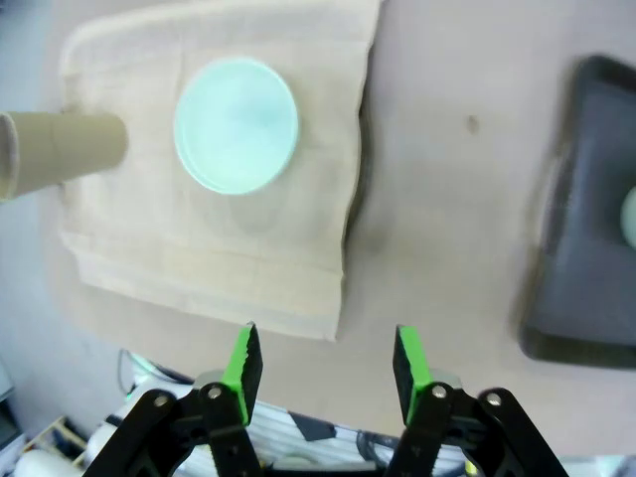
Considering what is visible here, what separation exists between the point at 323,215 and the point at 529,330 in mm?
225

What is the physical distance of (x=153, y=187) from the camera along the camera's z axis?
0.376 metres

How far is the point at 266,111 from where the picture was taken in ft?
0.908

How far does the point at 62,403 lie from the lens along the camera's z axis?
2.310 meters

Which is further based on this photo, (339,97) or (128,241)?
(128,241)

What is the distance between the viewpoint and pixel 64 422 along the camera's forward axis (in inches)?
94.60

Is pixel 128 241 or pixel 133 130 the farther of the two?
pixel 128 241

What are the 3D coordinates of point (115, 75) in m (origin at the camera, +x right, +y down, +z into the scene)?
(-0.249, -0.206, 0.350)

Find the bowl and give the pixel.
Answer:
[236, 123]

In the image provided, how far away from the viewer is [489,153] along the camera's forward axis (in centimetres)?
28.3

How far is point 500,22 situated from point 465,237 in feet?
0.652

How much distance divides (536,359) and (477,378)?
7.3 cm

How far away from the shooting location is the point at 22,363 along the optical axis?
240.9 centimetres

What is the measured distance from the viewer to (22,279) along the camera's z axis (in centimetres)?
198.3

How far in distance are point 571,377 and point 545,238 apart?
0.558ft

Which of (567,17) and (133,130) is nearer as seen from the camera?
(567,17)

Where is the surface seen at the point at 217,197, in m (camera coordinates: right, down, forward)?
(-0.108, -0.050, 0.355)

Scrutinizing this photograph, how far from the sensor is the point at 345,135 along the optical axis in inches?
11.65
